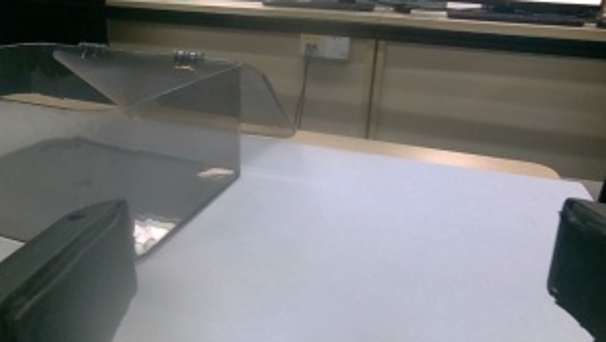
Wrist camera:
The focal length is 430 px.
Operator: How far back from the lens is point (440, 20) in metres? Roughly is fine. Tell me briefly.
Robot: Maybe 1.4 meters.
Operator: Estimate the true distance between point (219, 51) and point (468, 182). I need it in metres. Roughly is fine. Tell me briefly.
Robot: Close to 1.4 meters.
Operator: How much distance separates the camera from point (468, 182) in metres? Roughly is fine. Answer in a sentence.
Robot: I'd estimate 0.4 meters.
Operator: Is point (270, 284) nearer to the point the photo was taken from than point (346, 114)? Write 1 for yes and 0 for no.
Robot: 1
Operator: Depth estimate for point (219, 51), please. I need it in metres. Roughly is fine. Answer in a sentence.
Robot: Point (219, 51) sits about 1.6 meters away.
